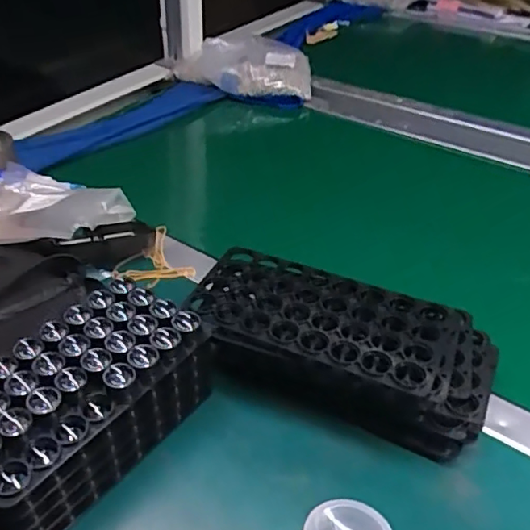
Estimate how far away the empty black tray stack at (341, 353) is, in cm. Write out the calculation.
Edges: (197, 284), (487, 411)
Real span ≈ 26.1 cm
Apparent span = sqrt((487 - 197)^2 + (411 - 284)^2) = 317 px
Focal length ≈ 570 px
Distance = focal length * real span / apparent span = 570 * 26.1 / 317 = 46.9 cm
